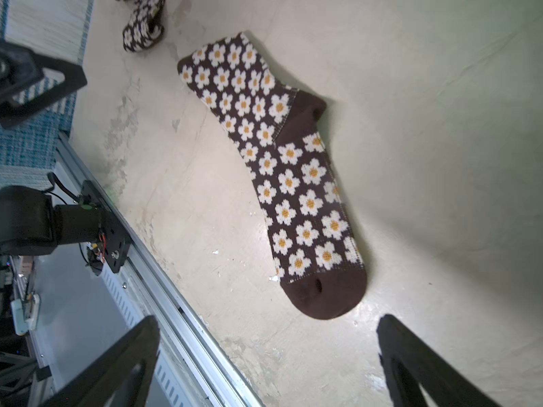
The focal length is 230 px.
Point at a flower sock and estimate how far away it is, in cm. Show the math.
Location: (266, 113)
Endpoints: (227, 38), (356, 304)
Size in the image = √((356 − 227)² + (304 − 38)²) = 296 px
Actual size ≈ 26.8 cm
Depth = focal length × actual size / size in the image = 230 × 26.8 / 296 = 20.8 cm
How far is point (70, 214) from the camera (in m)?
0.375
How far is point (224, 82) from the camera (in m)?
0.247
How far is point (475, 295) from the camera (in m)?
0.141
